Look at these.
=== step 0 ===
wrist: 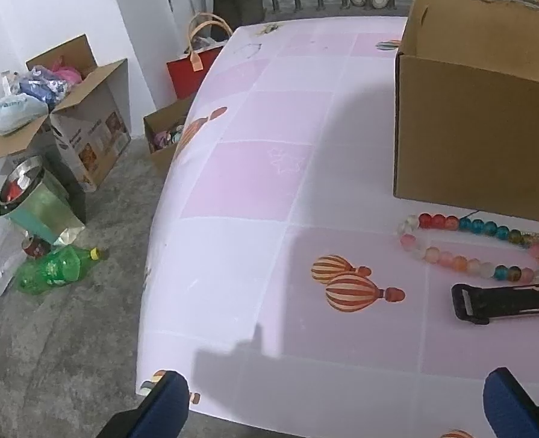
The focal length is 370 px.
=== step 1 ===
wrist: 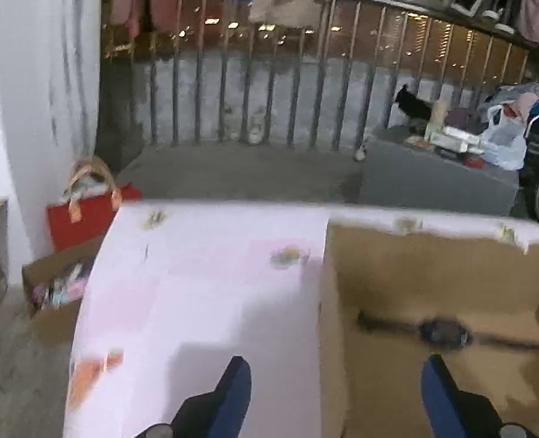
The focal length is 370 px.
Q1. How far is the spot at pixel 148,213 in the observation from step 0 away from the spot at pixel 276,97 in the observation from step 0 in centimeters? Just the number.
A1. 81.0

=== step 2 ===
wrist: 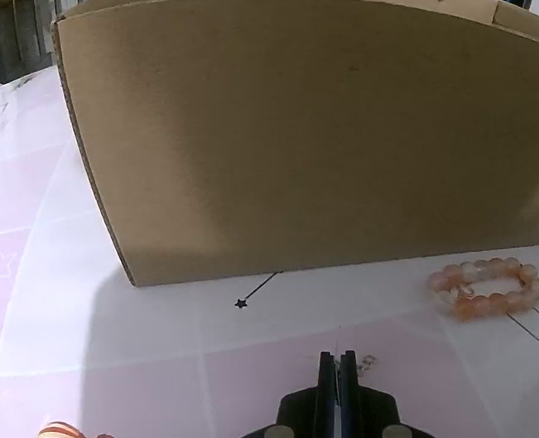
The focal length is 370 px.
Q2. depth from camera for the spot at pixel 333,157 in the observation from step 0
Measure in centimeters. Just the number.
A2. 32.0

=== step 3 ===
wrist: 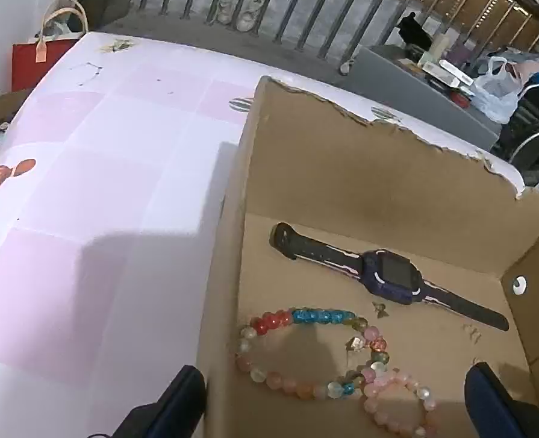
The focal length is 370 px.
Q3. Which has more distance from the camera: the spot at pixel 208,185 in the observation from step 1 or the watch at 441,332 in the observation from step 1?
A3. spot at pixel 208,185 in the observation from step 1

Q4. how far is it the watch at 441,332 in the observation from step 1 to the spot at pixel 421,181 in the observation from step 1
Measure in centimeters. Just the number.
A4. 97.2

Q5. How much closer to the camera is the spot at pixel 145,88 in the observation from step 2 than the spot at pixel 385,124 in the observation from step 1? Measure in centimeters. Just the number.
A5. 222.2

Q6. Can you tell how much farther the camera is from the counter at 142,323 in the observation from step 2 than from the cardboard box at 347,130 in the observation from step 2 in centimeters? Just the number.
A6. 2.8

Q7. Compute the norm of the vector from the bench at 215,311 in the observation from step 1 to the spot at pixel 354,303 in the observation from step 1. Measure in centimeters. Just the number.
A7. 15.9

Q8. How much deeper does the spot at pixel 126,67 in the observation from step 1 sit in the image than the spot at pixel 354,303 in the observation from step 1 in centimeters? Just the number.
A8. 173.5

